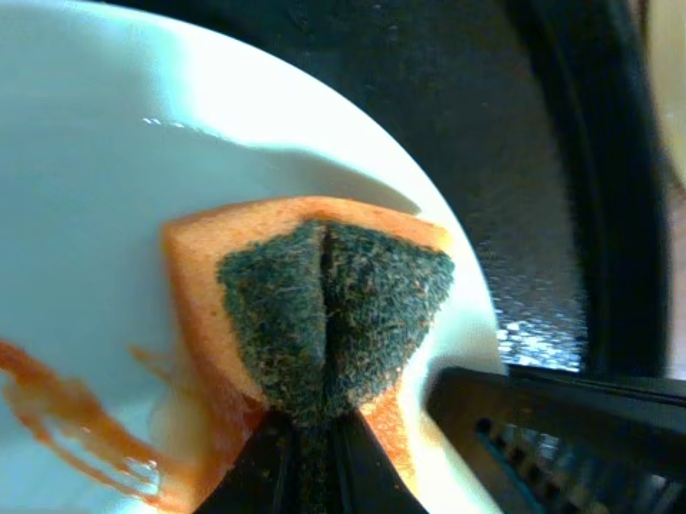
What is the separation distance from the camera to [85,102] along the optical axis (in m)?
0.077

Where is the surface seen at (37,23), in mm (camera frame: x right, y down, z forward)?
(-48, -37, 69)

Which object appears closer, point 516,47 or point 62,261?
point 62,261

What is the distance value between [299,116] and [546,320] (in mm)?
130

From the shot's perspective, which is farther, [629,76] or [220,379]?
[629,76]

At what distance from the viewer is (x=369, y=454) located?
0.068 meters

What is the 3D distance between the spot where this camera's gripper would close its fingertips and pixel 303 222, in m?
0.041

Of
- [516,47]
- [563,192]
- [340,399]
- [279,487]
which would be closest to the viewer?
[279,487]

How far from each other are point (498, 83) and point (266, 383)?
124 mm

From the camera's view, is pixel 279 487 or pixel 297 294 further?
pixel 297 294

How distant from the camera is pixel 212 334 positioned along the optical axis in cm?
8.9

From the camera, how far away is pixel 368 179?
0.340ft

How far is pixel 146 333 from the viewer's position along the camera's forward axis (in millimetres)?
89

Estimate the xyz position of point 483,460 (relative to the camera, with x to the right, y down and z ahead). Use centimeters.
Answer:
(3.5, 5.1, 11.8)

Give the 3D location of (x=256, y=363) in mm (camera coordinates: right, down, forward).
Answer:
(-16, 20, 84)

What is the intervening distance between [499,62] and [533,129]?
0.028 meters

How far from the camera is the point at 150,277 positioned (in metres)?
0.088

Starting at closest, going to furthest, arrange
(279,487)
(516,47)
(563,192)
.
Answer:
1. (279,487)
2. (516,47)
3. (563,192)

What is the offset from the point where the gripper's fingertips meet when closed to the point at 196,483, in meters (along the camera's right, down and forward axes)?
(-0.024, 0.015, 0.003)

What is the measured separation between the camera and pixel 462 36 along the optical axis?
0.142 meters

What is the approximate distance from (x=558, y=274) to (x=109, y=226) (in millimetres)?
158

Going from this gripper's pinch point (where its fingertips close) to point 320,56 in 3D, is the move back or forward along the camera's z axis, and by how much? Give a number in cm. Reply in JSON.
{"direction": "forward", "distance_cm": 1.8}

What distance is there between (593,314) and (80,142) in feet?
0.635

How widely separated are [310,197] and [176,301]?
0.035m

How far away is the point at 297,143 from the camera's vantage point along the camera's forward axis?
97 mm

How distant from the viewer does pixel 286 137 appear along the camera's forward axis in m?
0.096

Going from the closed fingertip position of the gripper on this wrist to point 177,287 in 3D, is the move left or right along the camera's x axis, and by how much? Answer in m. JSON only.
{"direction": "left", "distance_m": 0.025}
